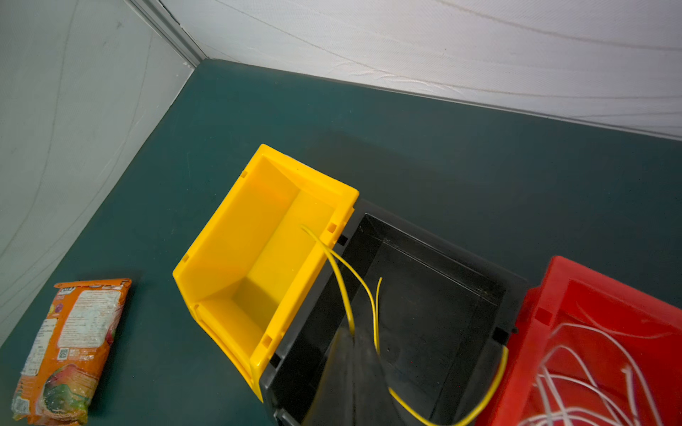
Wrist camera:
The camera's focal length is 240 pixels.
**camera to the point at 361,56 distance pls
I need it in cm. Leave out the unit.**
33.4

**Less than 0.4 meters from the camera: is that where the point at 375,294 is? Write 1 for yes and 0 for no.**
1

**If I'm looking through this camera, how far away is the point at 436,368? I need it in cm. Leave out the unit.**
20.3

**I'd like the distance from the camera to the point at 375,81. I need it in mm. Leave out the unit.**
357

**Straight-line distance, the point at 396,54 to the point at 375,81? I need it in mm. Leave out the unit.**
51

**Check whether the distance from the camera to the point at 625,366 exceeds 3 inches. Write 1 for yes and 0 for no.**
1

